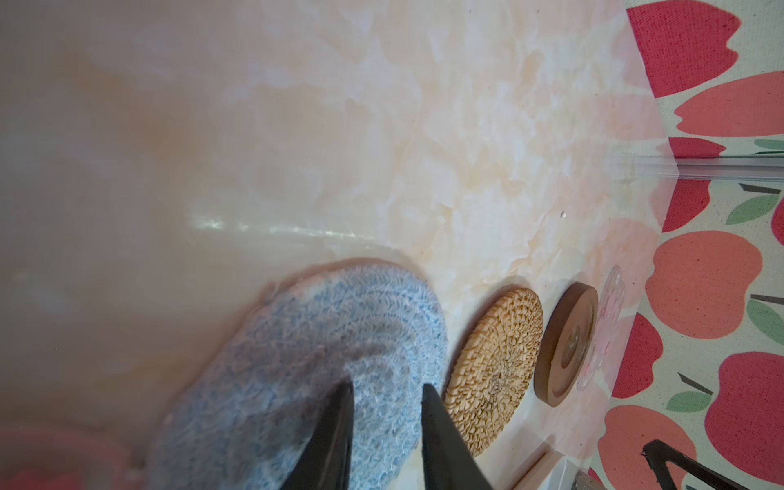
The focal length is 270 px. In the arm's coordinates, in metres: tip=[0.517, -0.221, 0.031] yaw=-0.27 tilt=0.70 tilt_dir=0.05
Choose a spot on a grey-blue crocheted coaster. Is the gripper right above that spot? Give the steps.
Grey-blue crocheted coaster: pixel (355, 324)
Where the gripper would land: (368, 375)
Error right in the image ≈ -0.002 m
Error up in the image ≈ 0.020 m
Image right, in the arm's axes = (cos(yaw), sin(yaw)) = (cos(-0.27), sin(-0.27)) = (0.964, -0.267)
Image up, in the arm's axes = (-sin(yaw), cos(yaw)) = (0.267, 0.964)
Move = error right × image right + error up × image up = -0.002 × (0.964, -0.267) + 0.020 × (0.267, 0.964) = (0.003, 0.020) m
Goal = tip + move = (0.517, -0.221) + (0.003, 0.020) = (0.520, -0.201) m
Distance to move = √(0.003² + 0.020²) = 0.02022 m
Lined up (within 0.02 m)? 0.02022 ≥ 0.02, so no
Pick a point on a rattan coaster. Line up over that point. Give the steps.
Rattan coaster: pixel (496, 361)
Where the gripper would land: (368, 375)
Error right in the image ≈ 0.097 m
Error up in the image ≈ -0.041 m, ignoring height (the point only appears above the landing spot because of the viewpoint)
Image right, in the arm's axes = (cos(yaw), sin(yaw)) = (cos(-0.27), sin(-0.27)) = (0.964, -0.267)
Image up, in the arm's axes = (-sin(yaw), cos(yaw)) = (0.267, 0.964)
Move = error right × image right + error up × image up = 0.097 × (0.964, -0.267) + (-0.041) × (0.267, 0.964) = (0.083, -0.065) m
Goal = tip + move = (0.517, -0.221) + (0.083, -0.065) = (0.600, -0.286) m
Distance to move = √(0.083² + (-0.065)²) = 0.105 m
Lined up before the move (within 0.02 m)? 0.105 ≥ 0.02, so no
